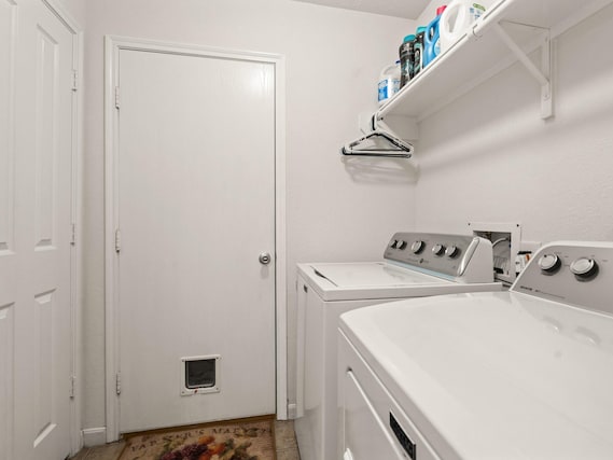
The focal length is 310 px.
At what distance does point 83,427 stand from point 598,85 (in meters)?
2.69

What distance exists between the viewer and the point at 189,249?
1788mm

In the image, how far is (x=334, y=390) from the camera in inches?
41.8

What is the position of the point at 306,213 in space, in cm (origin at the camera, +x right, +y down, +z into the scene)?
(0, -10, 191)

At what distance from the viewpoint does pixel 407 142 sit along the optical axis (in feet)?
6.62

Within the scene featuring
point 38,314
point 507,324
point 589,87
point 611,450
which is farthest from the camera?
point 38,314

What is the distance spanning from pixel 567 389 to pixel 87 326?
2027 mm

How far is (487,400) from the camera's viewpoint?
14.7 inches

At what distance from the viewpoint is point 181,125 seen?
177 centimetres

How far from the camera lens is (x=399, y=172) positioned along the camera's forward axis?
2.02m

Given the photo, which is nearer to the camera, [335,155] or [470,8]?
[470,8]

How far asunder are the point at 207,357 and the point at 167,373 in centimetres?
23

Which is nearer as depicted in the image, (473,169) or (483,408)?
(483,408)

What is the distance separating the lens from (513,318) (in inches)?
26.7

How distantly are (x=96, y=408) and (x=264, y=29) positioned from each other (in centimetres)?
234

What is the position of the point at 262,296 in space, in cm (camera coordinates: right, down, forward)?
(-26, 40, 186)

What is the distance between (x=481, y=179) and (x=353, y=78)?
1035mm

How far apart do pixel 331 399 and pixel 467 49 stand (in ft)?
4.64

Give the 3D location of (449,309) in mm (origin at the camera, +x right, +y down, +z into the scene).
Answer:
(357, 198, 752)

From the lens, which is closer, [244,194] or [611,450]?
[611,450]

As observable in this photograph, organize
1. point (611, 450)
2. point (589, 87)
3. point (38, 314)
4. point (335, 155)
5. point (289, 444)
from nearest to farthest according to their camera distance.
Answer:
point (611, 450), point (589, 87), point (38, 314), point (289, 444), point (335, 155)

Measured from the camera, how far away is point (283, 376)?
72.7 inches

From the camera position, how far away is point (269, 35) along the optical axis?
186cm
